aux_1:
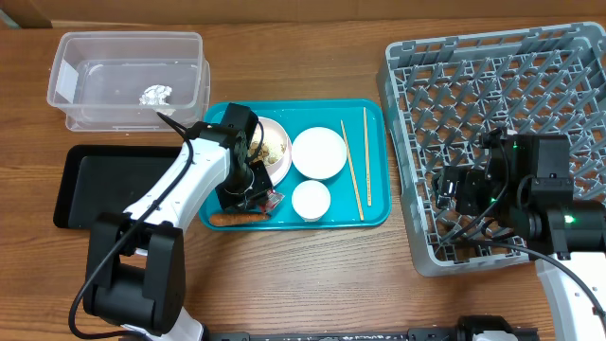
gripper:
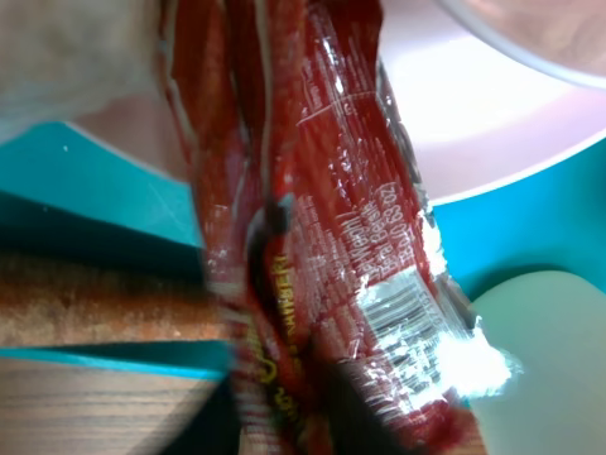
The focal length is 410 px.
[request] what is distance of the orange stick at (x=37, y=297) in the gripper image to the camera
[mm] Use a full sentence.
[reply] The orange stick at (x=37, y=297) in the gripper image appears at a camera distance of 99 mm.
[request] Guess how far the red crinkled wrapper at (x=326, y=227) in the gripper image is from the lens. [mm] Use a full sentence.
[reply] The estimated depth of the red crinkled wrapper at (x=326, y=227) in the gripper image from the camera is 69 mm.
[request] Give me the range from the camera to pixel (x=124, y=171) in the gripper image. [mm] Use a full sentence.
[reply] In camera coordinates, pixel (x=124, y=171) in the gripper image has a depth of 106 mm.
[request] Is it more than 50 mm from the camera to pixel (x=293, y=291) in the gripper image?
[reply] yes
